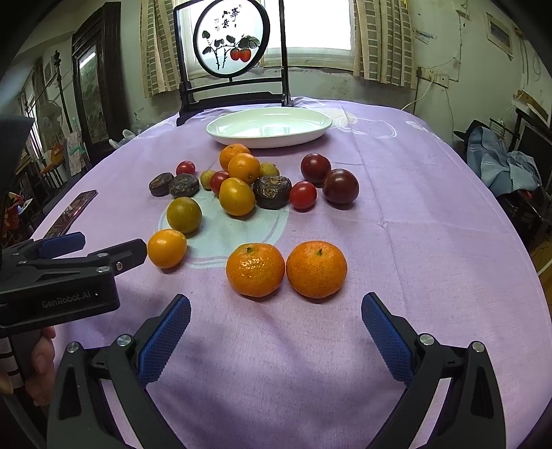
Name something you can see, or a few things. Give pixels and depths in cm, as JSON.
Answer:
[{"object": "white plate", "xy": [309, 132], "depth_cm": 31.2}]

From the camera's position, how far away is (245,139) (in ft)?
1.008

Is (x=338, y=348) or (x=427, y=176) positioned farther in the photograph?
(x=427, y=176)

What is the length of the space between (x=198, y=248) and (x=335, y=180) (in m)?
0.157

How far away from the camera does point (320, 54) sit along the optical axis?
836 mm

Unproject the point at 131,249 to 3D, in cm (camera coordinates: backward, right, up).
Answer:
(-12.0, -9.9, -1.0)

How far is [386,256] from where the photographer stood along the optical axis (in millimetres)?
175

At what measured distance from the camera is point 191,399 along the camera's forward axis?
0.100 meters

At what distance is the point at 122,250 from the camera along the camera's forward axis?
111mm

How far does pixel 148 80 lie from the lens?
2.862 feet

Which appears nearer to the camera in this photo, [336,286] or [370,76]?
[336,286]

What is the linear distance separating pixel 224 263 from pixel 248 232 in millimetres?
42

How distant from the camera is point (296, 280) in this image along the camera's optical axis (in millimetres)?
143

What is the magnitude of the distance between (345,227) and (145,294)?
20.2cm

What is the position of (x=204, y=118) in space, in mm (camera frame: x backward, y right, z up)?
(-559, -225, 360)

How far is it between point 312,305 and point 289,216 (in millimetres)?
103

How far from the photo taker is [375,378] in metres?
0.104
